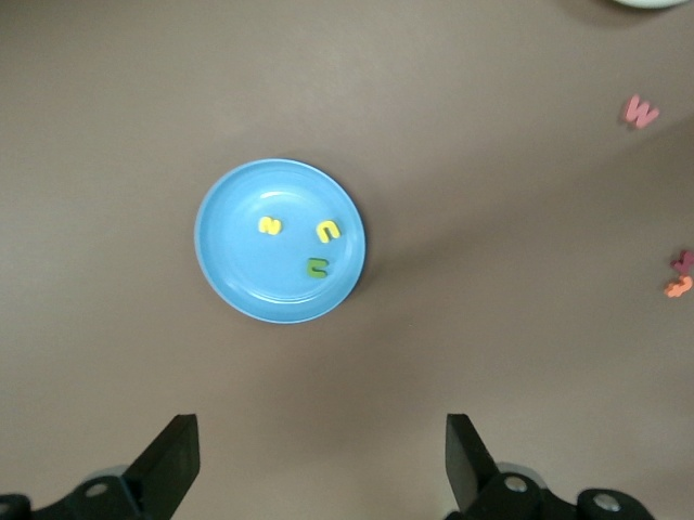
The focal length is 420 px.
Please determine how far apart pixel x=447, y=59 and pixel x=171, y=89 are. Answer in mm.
303 millimetres
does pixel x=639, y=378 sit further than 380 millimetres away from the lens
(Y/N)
Y
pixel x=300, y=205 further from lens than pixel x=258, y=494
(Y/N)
N
